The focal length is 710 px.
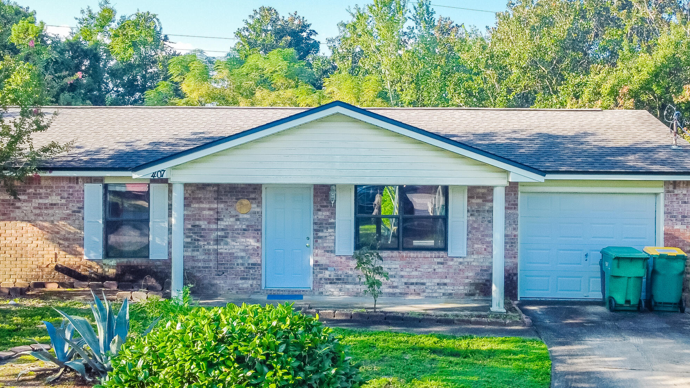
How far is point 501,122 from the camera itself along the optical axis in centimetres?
1685

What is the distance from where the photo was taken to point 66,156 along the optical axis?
14018mm

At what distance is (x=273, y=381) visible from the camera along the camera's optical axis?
4430mm

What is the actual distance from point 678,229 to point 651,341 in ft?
12.0

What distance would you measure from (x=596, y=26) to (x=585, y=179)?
45.8 metres

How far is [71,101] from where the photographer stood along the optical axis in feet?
111

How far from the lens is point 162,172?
12226 mm

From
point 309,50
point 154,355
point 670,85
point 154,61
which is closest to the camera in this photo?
point 154,355

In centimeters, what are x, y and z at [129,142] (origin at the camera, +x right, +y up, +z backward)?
(-455, 109, -1502)

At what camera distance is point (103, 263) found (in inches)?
543

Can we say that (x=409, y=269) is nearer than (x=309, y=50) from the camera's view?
Yes

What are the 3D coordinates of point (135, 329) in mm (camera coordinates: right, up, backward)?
(-2803, -1815, -9562)

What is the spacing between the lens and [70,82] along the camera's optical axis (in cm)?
3359

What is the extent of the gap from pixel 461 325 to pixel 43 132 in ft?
32.0

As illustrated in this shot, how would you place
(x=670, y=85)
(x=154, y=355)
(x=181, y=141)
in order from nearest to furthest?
(x=154, y=355), (x=181, y=141), (x=670, y=85)

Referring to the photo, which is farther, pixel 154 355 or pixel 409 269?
pixel 409 269

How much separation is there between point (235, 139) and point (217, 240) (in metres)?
2.52

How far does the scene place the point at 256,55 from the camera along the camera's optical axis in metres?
43.7

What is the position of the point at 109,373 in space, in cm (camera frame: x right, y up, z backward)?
(-164, -125, -500)

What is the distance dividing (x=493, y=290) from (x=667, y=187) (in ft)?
13.3

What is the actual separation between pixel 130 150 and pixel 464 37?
33.3m

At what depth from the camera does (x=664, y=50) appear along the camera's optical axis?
2996cm

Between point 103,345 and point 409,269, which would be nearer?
point 103,345
